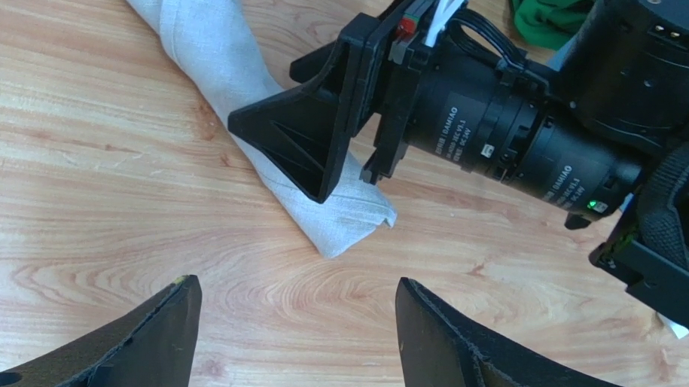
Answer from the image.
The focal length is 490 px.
For the log: distance between the spot at (349,264) and the spot at (33,225) (inches)?
=> approx. 8.7 inches
Camera distance of the spot at (657,254) (inches)?
=> approx. 8.2 inches
depth from camera for the spot at (227,84)
(Unit: inches)
=> approx. 11.8 inches
For the log: distance between the spot at (254,120) and the spot at (227,84) (inches)?
=> approx. 1.7 inches
If I drew a straight line from the spot at (141,348) to the spot at (657,254), how long would it be (inches)?
=> approx. 8.0 inches
Compare the depth of the spot at (25,7) and the spot at (349,264). Which is farther?
=> the spot at (349,264)
Say whether the spot at (141,348) sits closer to the lens than the spot at (33,225) does.
=> yes
What distance separates the spot at (254,120) from the camera (inches)?
=> approx. 10.7 inches
